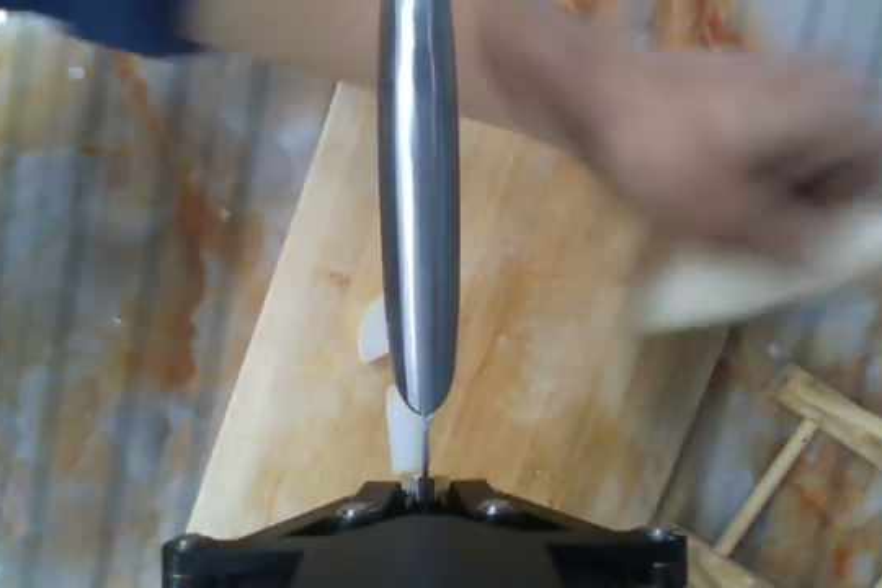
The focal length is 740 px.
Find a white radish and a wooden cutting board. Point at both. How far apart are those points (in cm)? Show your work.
White radish: pixel (374, 345), depth ≈ 38.1 cm
Wooden cutting board: pixel (562, 418), depth ≈ 39.2 cm
Offset in the image plane ≈ 10.7 cm
Depth offset = 39.2 − 38.1 = 1.1 cm
Distance = √(offset in the image plane² + depth offset²) = √(10.7² + 1.1²) = 10.8 cm
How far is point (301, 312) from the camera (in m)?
0.381
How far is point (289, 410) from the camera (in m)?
0.386
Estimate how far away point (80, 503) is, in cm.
40.2
